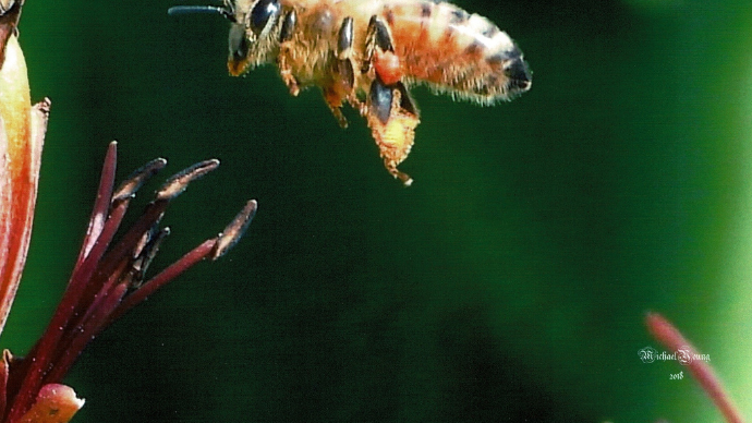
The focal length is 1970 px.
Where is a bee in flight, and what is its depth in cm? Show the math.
Position in the image: (374, 38)
Endpoints: (168, 12), (524, 61)
Span in pixels = √((524 - 168)² + (61 - 12)²) = 359 px
Real span ≈ 1.4 cm
Depth = focal length · real span / span in pixels = 1970 · 1.4 / 359 = 7.7 cm
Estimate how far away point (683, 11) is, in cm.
8.9
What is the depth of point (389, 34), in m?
0.076
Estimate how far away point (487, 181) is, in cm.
10.2
